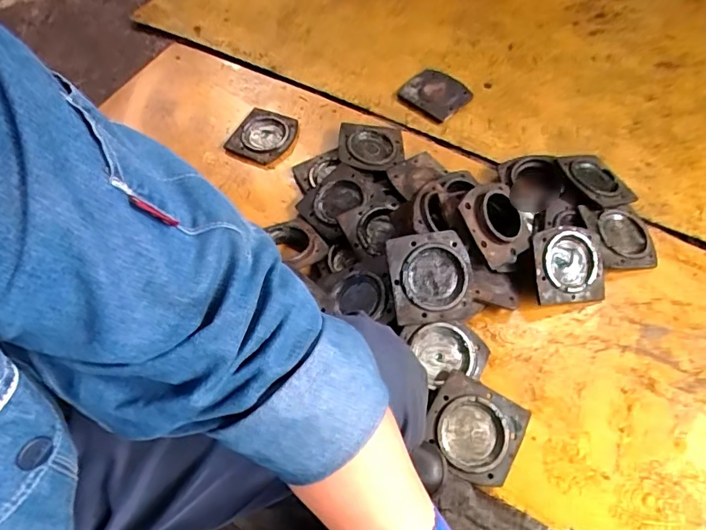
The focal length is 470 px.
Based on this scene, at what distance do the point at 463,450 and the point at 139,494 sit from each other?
0.577 m

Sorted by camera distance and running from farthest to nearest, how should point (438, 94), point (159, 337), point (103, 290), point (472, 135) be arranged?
1. point (438, 94)
2. point (472, 135)
3. point (159, 337)
4. point (103, 290)

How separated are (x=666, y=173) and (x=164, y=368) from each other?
1.412 metres

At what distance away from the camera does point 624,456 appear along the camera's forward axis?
0.820 meters

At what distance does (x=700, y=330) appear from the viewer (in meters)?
0.973

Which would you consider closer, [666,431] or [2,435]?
[2,435]

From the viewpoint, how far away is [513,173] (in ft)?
4.146

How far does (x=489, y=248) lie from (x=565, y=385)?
29.4cm

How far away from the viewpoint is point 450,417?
32.29 inches

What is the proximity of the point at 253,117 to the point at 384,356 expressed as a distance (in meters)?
1.314

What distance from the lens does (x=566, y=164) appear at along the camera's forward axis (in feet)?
4.048

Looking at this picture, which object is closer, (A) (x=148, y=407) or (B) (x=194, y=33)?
(A) (x=148, y=407)

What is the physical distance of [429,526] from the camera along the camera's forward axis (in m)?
0.292

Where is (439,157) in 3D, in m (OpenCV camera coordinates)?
(0.259, -0.322, 1.419)

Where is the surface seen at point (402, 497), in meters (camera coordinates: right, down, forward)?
(0.031, 0.144, 0.293)

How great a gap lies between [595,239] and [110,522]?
40.59 inches

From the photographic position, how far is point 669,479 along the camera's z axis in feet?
2.618

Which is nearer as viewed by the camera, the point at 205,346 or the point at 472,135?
the point at 205,346

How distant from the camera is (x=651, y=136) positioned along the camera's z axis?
137.3cm

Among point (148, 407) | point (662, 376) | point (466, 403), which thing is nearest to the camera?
point (148, 407)

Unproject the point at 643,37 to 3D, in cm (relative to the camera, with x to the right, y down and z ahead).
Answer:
(123.6, -96.5, 201.0)

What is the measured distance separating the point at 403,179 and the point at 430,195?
0.254 metres

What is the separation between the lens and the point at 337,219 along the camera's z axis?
3.586 ft
